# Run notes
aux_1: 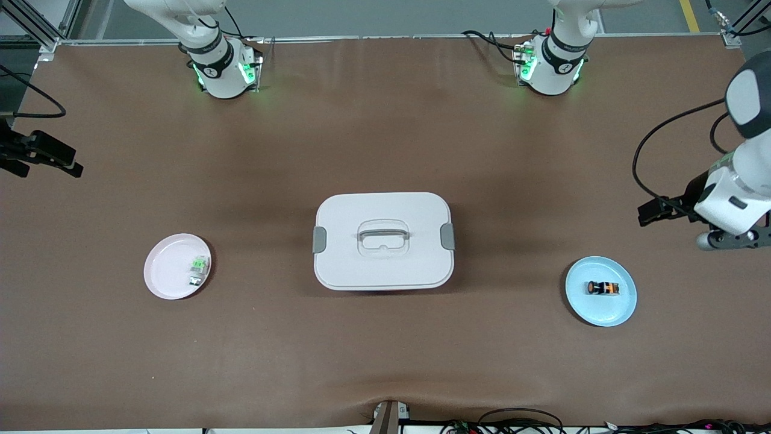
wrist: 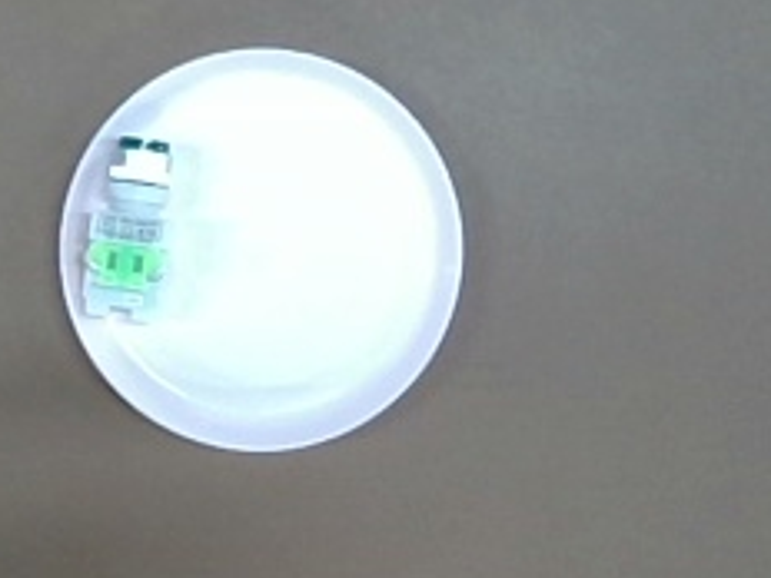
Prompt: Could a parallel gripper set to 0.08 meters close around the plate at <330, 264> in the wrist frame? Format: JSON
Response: {"result": false}

